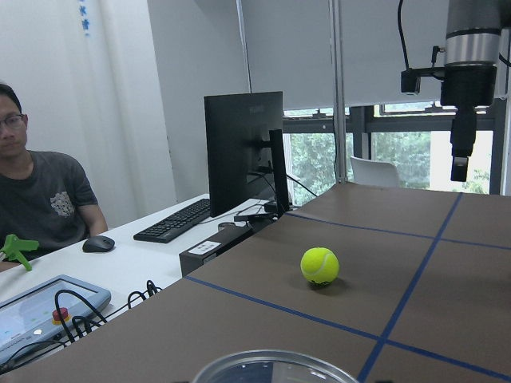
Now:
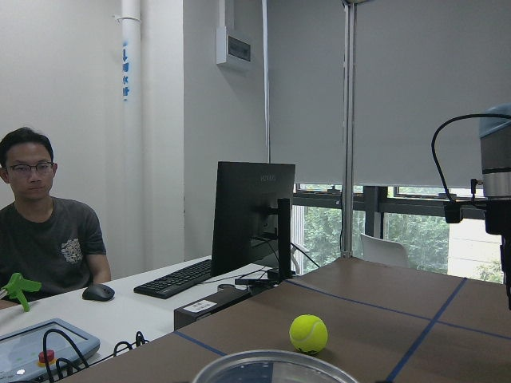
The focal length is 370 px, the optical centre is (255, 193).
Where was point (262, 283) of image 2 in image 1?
[262, 218]
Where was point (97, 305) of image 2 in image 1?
[100, 256]
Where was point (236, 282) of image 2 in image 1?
[236, 220]
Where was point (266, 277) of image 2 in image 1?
[263, 211]
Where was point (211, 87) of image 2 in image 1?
[180, 12]
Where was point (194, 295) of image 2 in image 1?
[196, 237]
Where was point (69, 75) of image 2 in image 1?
[21, 12]
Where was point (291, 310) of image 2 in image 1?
[296, 243]
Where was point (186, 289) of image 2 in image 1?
[186, 231]
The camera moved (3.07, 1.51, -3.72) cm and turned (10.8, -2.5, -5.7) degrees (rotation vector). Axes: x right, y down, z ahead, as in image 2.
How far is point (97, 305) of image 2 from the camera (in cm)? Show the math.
In image 1: (100, 256)
Lens distortion: small
Corrected for the turn = (100, 256) rotated by (-10.8, 2.5, 5.7) degrees = (103, 313)
Disparity in y = 313 - 305 = 8 px, too small to triangulate
Depth by eye: about 115.7 cm
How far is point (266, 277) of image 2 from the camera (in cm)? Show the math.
In image 1: (263, 211)
Lens distortion: small
Corrected for the turn = (263, 211) rotated by (-10.8, 2.5, 5.7) degrees = (274, 284)
Disparity in x = 274 - 266 = 8 px, too small to triangulate
Depth by eye: about 138.1 cm
